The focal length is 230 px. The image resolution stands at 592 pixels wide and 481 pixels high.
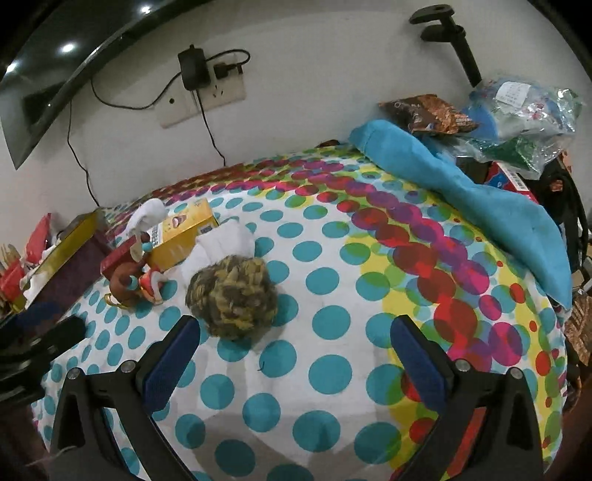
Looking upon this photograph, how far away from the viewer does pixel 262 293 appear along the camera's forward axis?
0.411 ft

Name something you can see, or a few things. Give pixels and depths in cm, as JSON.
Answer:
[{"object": "blue cloth", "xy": [461, 200], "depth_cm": 16.2}, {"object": "table", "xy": [332, 370], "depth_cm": 11.7}, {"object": "brown-yellow yarn ball", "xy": [233, 296], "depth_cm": 11.8}]

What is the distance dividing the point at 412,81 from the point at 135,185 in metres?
0.599

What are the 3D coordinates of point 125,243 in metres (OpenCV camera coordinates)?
(-0.205, -0.009, 0.221)

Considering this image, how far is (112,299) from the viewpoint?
181 millimetres

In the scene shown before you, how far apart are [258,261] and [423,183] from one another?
194 mm

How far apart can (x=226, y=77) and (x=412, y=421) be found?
45.3cm

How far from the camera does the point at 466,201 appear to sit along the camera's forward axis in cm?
15.6

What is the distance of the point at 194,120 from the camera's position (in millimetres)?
329

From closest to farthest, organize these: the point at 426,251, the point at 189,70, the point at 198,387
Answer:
the point at 198,387 → the point at 426,251 → the point at 189,70

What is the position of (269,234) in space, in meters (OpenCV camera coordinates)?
(-0.025, -0.016, 0.218)

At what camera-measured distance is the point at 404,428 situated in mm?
82

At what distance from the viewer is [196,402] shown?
113mm

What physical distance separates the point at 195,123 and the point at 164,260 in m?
0.275

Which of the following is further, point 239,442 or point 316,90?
point 316,90

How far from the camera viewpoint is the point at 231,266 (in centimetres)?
12.6

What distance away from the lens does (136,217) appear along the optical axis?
244 millimetres

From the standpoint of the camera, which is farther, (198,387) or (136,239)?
(136,239)
